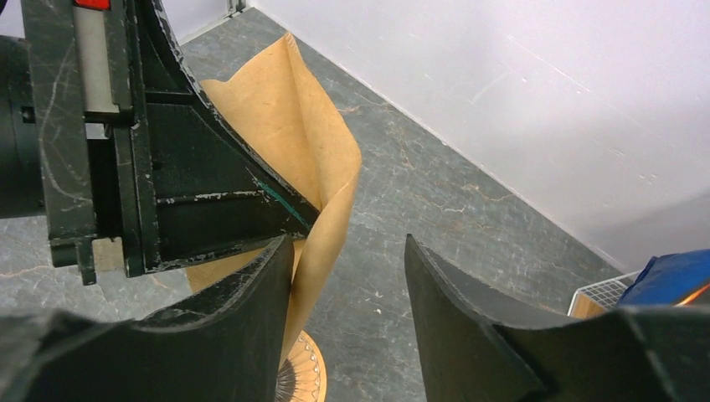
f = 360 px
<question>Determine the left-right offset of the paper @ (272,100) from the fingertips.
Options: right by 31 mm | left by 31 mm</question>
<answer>left by 31 mm</answer>
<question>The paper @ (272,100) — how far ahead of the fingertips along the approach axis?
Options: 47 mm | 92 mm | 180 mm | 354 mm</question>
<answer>47 mm</answer>
